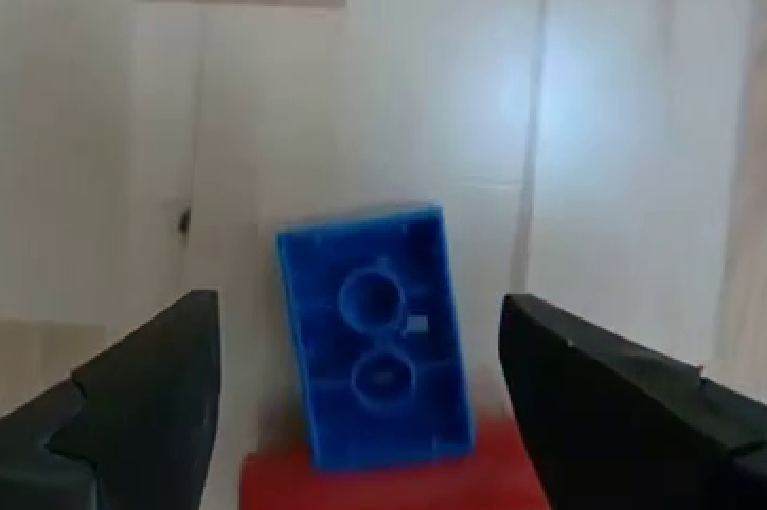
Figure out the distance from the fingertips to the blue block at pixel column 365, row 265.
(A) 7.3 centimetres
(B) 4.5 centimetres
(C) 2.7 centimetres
C

